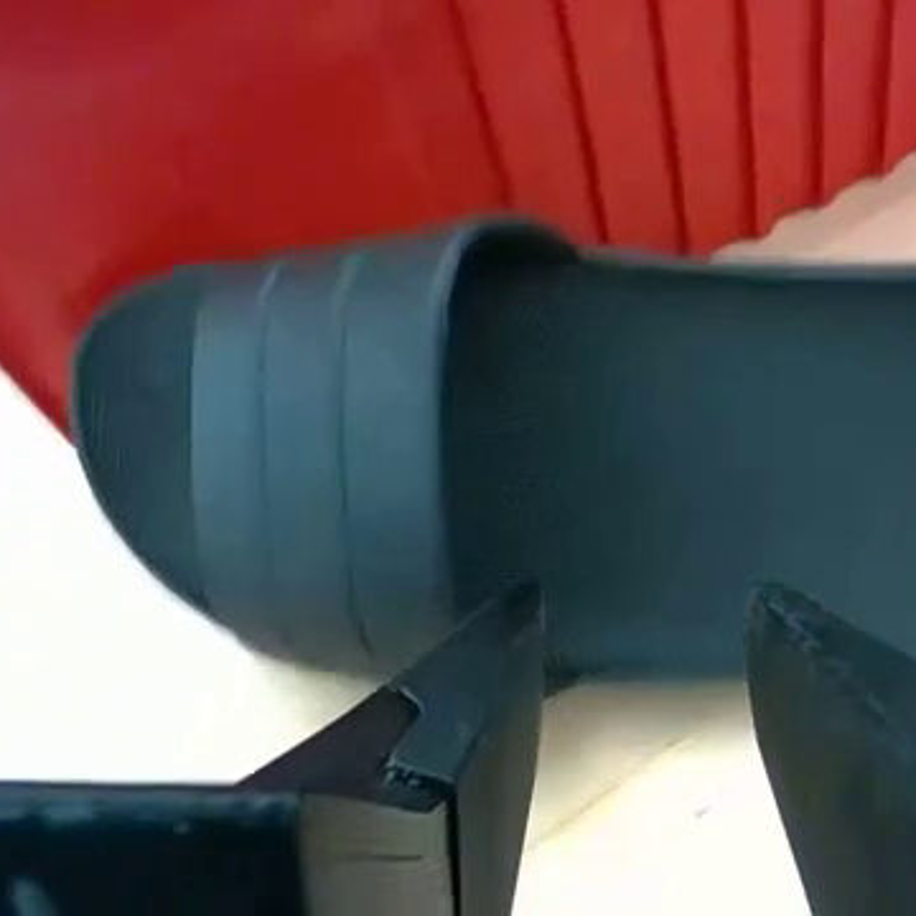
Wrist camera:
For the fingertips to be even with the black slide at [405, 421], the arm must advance 3.4 centimetres.
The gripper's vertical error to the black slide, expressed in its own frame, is 1.6 centimetres up.
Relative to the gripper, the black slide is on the left.
